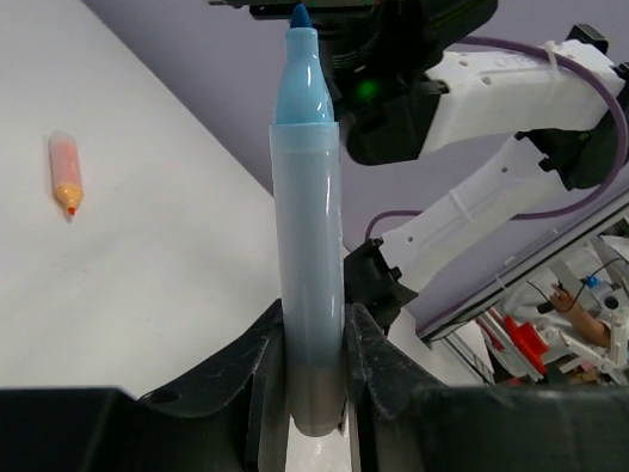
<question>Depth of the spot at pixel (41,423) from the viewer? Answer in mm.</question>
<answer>33 millimetres.</answer>
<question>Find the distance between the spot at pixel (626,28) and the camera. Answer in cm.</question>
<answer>66.0 centimetres.</answer>
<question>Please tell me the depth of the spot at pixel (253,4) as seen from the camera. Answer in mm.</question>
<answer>187 millimetres.</answer>
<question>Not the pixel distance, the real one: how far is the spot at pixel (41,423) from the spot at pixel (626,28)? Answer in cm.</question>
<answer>84.3 centimetres.</answer>
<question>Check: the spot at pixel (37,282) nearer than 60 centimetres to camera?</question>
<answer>Yes.</answer>
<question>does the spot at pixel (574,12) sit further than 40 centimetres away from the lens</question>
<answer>Yes.</answer>
